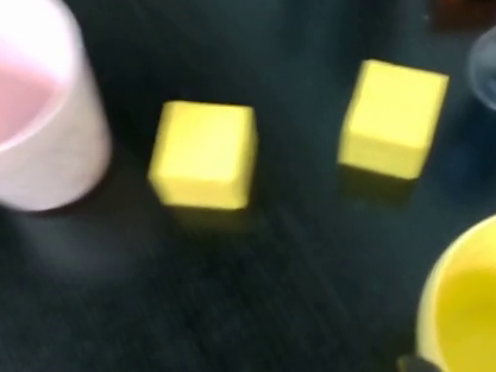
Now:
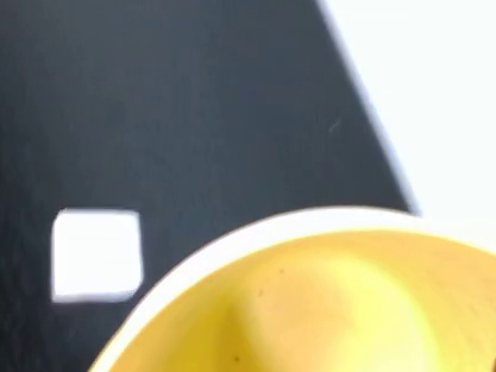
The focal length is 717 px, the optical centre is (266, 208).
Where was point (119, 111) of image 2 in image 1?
out of view
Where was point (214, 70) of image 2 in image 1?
out of view
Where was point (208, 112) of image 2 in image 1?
out of view
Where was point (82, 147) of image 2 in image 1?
out of view
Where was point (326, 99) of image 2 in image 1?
out of view
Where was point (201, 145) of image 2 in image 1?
out of view
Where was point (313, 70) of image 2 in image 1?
out of view
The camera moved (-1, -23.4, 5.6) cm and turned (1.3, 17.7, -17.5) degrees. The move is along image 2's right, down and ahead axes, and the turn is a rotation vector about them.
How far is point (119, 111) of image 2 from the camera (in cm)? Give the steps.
Match in image 1: out of view, so can't triangulate
Depth by eye ≈ 34.2 cm
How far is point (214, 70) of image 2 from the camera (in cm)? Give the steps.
Match in image 1: out of view, so can't triangulate
Depth by eye ≈ 36.8 cm
